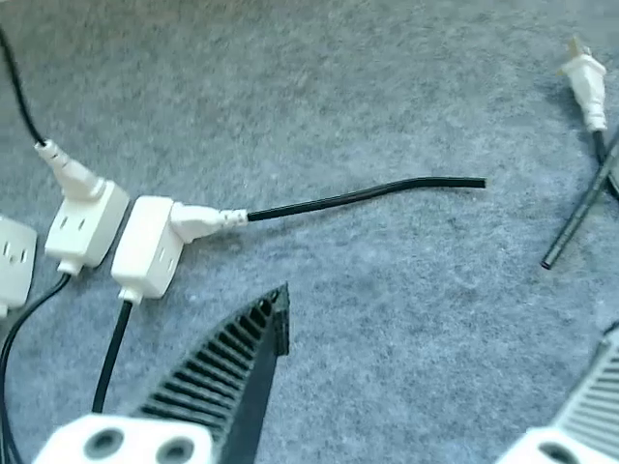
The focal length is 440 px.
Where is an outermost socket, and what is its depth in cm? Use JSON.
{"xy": [12, 255], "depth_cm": 24.4}
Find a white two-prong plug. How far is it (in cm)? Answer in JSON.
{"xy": [204, 220], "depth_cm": 23.2}
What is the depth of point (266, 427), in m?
0.201
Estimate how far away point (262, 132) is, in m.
0.272
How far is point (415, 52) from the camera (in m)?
0.277
